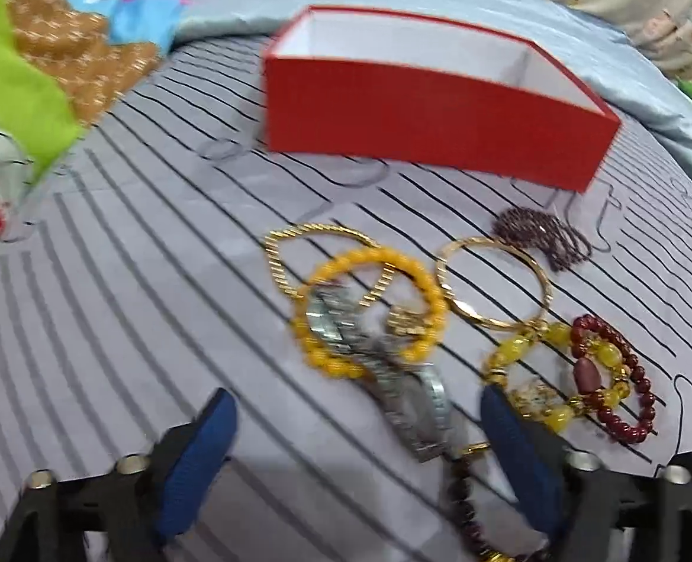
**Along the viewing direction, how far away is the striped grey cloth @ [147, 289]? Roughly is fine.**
15 cm

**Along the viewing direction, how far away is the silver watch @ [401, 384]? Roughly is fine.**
13 cm

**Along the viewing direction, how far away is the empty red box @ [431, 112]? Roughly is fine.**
19 cm

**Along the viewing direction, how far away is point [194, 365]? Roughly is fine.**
13 cm

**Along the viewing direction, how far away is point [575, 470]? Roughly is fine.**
6 cm

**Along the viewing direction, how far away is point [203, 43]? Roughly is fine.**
37 cm

